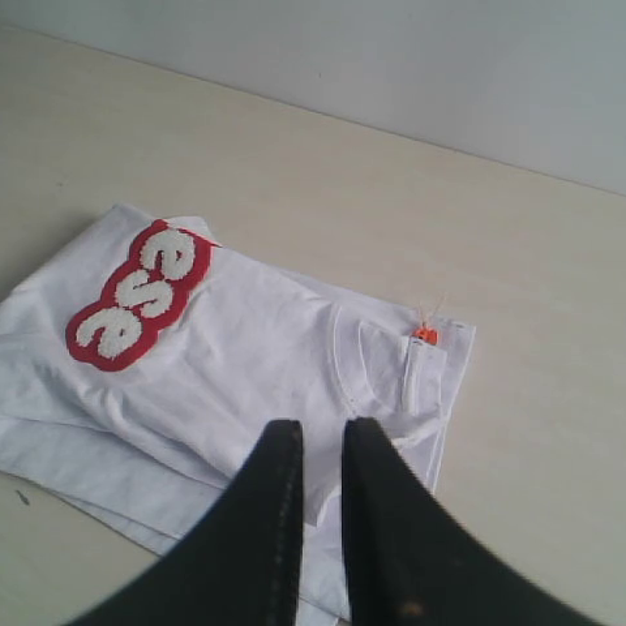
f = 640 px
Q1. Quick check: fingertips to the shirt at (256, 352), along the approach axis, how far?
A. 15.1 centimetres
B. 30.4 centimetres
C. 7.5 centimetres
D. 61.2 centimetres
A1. B. 30.4 centimetres

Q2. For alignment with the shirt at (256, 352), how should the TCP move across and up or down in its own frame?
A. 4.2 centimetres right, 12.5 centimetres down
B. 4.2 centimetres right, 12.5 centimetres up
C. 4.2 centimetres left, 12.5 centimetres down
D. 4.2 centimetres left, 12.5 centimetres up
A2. C. 4.2 centimetres left, 12.5 centimetres down

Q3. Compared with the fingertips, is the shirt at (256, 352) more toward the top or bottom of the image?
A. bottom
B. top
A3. B. top

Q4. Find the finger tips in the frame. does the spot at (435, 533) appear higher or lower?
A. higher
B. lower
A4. B. lower

